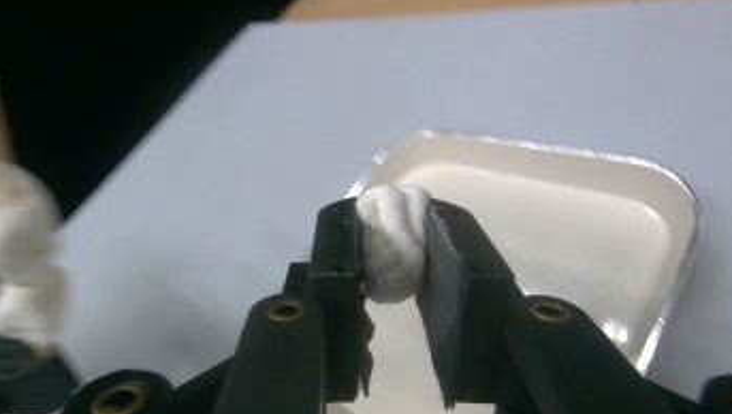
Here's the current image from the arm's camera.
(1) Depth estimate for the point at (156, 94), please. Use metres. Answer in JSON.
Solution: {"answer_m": 1.003}
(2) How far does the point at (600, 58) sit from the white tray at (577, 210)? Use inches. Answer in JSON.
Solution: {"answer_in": 4.0}
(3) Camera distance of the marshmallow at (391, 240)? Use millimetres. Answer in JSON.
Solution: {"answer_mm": 98}
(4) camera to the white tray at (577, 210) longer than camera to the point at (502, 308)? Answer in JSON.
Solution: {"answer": true}
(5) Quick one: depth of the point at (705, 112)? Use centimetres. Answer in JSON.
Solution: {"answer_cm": 20.9}
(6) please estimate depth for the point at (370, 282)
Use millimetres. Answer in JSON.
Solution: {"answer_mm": 99}
